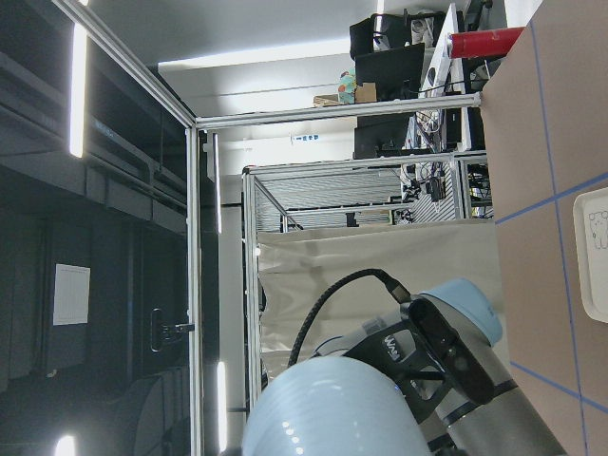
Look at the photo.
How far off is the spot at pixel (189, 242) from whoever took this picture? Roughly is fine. 136 cm.
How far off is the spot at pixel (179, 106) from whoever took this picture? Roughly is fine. 128 cm.
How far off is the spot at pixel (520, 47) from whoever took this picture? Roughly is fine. 103 cm.
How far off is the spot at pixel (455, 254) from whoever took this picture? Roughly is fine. 185 cm.
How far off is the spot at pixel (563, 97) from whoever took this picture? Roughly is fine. 84 cm.
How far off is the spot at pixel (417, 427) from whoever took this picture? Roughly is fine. 23 cm.
